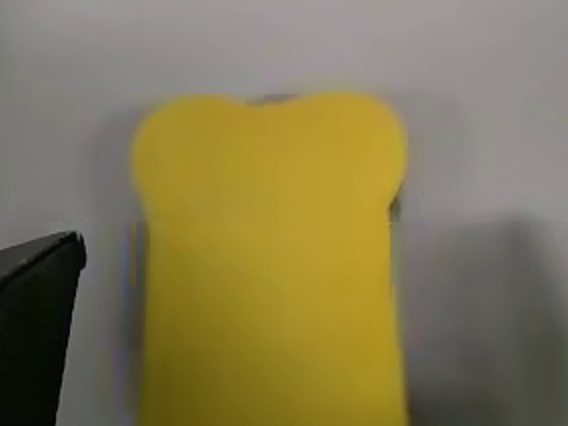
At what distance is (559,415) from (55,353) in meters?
0.070

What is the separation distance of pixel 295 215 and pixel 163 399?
30 mm

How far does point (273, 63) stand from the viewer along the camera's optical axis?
12.8 cm

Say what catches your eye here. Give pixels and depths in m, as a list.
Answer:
- eraser (269, 373): 0.103 m

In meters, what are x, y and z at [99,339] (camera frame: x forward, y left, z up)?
(0.118, 0.028, -0.019)

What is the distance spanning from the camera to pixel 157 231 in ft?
0.356

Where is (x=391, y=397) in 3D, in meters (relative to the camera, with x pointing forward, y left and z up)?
(0.102, -0.014, -0.023)

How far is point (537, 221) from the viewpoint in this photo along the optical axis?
0.123 metres

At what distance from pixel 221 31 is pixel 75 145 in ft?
0.099

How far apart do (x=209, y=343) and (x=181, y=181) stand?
23mm

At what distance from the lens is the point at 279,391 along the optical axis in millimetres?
102

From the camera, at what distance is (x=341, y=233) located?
109 millimetres

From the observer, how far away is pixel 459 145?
12.6 cm

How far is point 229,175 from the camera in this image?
111mm

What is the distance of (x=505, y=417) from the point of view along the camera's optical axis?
0.376 feet
